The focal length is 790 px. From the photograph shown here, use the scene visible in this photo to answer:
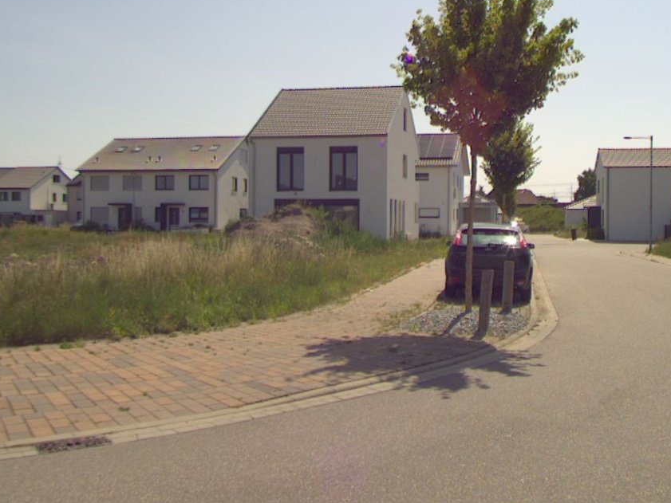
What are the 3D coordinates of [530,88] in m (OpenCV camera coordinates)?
(2.96, -2.37, 11.86)

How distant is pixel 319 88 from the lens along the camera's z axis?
162ft

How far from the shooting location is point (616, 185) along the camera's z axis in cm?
6557

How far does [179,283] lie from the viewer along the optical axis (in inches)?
501

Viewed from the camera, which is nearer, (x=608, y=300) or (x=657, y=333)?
(x=657, y=333)

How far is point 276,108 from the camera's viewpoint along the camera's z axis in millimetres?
47567

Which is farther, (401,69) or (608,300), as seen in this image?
(608,300)

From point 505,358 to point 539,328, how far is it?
2759 mm

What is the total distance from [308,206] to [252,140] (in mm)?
9258

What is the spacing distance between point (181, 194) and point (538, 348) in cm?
6540

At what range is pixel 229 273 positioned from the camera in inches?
560

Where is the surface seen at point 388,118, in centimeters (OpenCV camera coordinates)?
(301, -718, 4410)

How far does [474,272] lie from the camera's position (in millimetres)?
12448

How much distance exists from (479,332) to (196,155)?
215ft

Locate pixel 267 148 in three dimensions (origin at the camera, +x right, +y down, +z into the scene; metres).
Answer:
(-3.82, -5.60, 44.60)

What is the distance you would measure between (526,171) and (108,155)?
179ft

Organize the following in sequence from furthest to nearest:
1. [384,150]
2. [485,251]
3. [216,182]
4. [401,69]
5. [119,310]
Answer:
[216,182] > [384,150] > [485,251] > [401,69] > [119,310]

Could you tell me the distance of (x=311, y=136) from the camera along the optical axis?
4391 cm

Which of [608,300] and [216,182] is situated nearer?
[608,300]

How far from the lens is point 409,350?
941 cm

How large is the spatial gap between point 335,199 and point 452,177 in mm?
25351

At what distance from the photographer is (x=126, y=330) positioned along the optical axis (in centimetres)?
1014

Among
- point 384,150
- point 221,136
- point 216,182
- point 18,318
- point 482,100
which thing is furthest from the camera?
point 221,136
